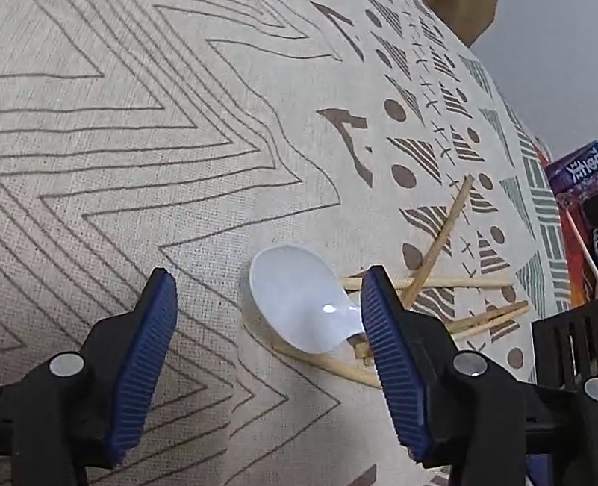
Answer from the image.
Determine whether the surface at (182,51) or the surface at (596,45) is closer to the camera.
the surface at (182,51)
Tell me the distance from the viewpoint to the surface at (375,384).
approximately 17.8 cm
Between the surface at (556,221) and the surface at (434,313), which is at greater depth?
the surface at (556,221)
